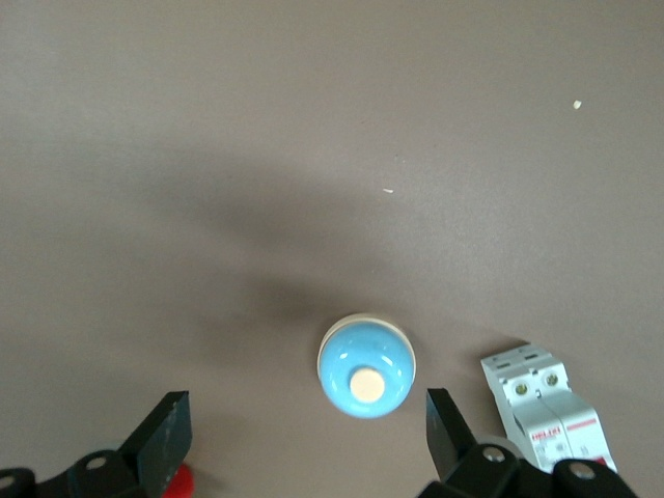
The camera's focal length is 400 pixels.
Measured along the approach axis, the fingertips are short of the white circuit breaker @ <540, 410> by 0.044 m.
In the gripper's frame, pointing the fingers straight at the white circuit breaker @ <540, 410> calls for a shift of 0.121 m right and 0.031 m down.
